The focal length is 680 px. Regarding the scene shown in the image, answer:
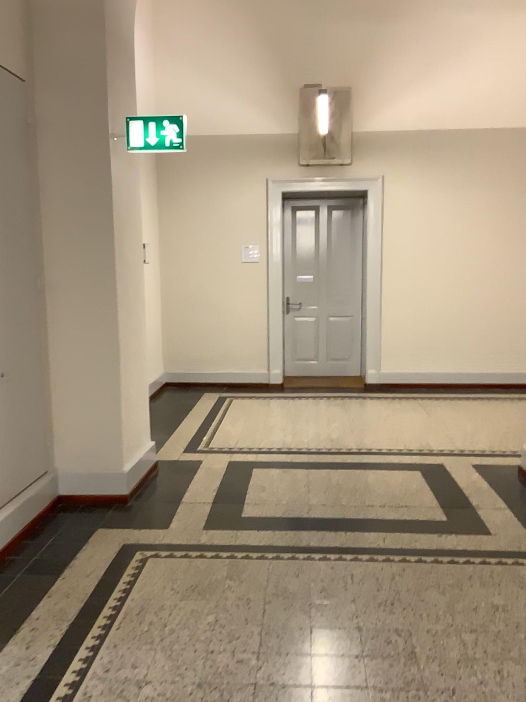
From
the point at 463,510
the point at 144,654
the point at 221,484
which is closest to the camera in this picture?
the point at 144,654

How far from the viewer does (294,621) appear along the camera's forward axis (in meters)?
2.83

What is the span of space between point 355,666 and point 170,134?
121 inches

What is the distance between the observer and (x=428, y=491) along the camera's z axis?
174 inches

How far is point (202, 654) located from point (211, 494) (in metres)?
1.80

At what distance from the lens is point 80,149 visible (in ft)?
13.4

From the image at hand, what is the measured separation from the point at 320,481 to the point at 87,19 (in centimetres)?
322

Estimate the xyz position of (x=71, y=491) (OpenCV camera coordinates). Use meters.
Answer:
(-1.19, 0.88, 4.24)

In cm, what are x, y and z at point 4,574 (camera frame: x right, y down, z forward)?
(-125, 108, 327)

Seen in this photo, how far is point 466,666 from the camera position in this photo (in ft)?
8.18

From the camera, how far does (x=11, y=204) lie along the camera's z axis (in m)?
3.65

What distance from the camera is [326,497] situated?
4310 millimetres

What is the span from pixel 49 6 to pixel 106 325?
1.84 metres

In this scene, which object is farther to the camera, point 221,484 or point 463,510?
point 221,484

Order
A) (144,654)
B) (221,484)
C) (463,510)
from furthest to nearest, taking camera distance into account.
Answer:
(221,484), (463,510), (144,654)

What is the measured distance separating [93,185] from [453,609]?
3064 mm

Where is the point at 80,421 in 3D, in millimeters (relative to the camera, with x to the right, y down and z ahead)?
(-1138, 439, 4258)

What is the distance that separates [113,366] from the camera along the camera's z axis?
4.31 m

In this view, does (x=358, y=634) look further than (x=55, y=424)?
No

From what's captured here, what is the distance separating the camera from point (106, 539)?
12.1ft

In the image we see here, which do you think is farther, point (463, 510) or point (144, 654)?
point (463, 510)

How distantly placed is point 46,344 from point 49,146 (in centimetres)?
115

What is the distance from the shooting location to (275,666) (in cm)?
251
